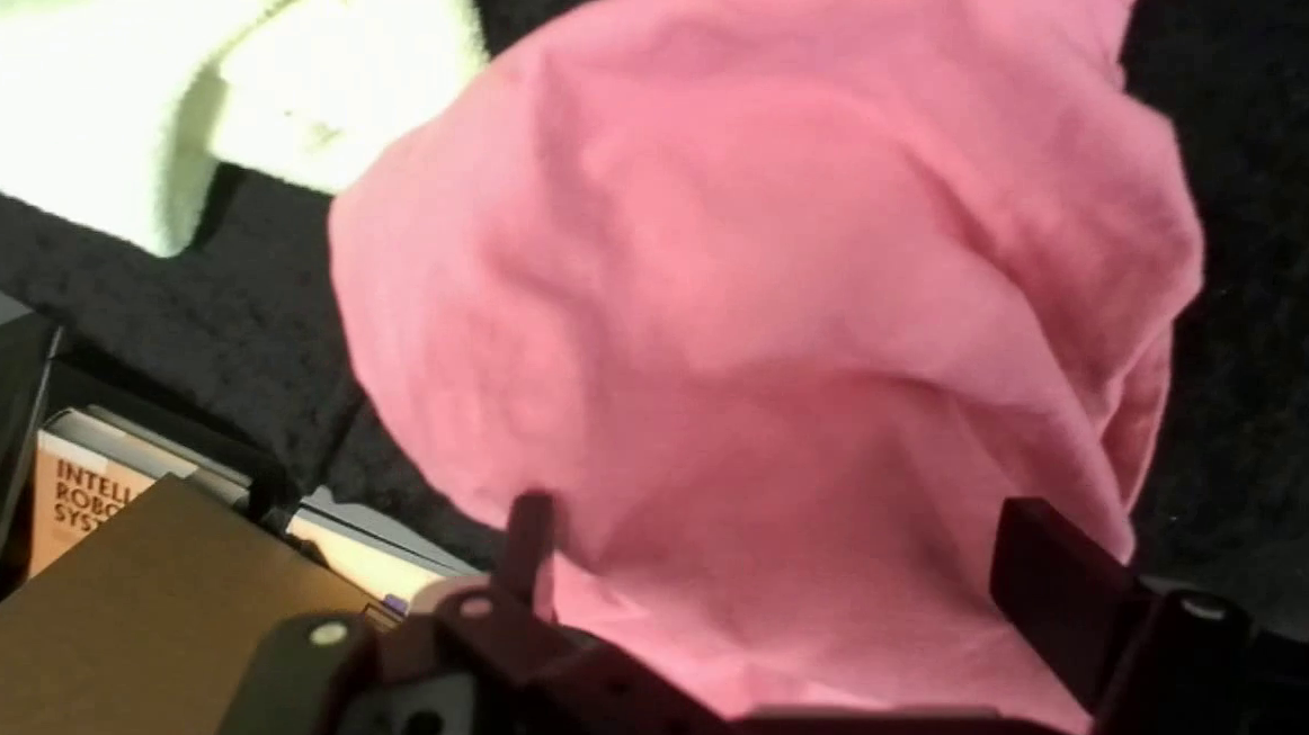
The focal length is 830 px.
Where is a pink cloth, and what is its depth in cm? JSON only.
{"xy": [765, 266], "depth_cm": 17.0}
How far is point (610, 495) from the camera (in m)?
0.17
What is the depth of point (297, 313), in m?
0.24
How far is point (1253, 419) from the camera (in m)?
0.21
